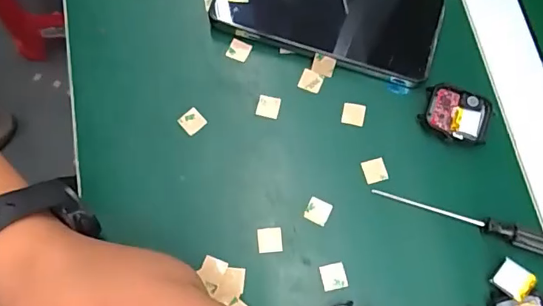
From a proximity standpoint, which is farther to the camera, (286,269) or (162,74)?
(162,74)

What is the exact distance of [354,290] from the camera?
0.299m

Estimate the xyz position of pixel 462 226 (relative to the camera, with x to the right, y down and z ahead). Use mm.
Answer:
(125, 48, 308)

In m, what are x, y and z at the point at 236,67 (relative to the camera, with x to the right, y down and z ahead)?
(-0.025, -0.062, 0.341)

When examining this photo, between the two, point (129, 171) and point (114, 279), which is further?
point (129, 171)

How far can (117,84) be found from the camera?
13.21 inches

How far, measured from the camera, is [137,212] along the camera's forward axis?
307 millimetres

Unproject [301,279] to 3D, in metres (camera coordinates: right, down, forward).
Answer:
(0.019, 0.081, 0.301)

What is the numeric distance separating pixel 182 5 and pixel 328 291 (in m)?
0.231

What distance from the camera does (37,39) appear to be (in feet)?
3.503

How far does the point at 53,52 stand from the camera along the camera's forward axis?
1084 mm

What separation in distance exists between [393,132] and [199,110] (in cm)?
13.7

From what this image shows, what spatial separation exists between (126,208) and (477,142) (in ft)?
0.784

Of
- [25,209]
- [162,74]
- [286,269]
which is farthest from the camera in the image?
[162,74]

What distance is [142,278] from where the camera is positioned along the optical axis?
22.9 cm

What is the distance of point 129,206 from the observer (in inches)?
12.15

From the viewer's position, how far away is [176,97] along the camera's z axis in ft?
1.094

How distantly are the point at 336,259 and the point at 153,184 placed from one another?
0.430 ft

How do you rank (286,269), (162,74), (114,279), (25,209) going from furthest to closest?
1. (162,74)
2. (286,269)
3. (25,209)
4. (114,279)

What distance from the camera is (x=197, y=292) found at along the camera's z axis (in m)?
0.235

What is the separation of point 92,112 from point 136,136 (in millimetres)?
36

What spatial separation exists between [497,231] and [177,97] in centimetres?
23.2

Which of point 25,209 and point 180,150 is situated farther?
point 180,150
